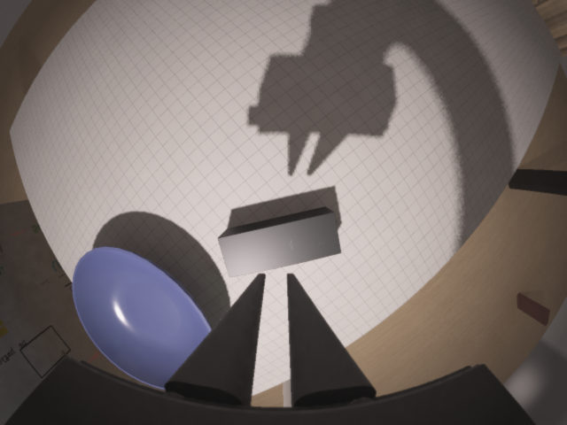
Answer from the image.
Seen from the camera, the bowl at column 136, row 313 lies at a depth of 20.8 centimeters.
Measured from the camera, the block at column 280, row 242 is 16.7 centimeters away.
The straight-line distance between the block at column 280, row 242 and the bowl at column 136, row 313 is 20.2 centimeters.
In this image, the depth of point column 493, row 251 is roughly 109.6 centimeters.
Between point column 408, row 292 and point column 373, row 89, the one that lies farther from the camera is point column 408, row 292.
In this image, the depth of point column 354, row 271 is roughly 20.9 centimeters.
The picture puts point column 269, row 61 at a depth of 17.7 centimeters.
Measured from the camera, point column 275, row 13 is 16.7 centimeters away.
